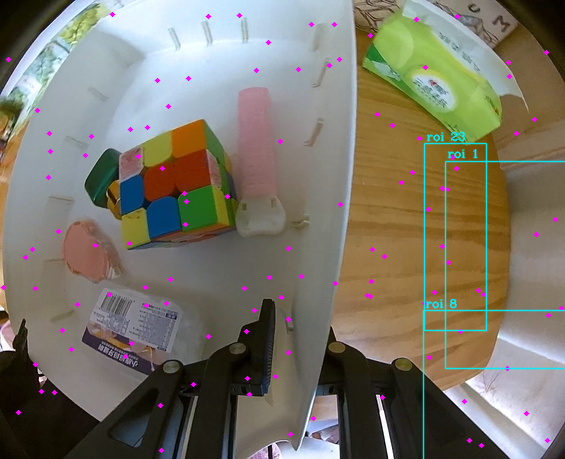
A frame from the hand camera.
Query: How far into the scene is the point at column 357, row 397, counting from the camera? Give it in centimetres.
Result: The point at column 357, row 397 sits about 5.7 cm away.
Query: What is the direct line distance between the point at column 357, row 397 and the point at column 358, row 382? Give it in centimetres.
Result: roughly 0.6 cm
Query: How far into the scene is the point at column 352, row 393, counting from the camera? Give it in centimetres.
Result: About 5.9 cm from the camera.
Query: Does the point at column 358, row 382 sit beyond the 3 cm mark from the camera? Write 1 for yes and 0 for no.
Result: 1
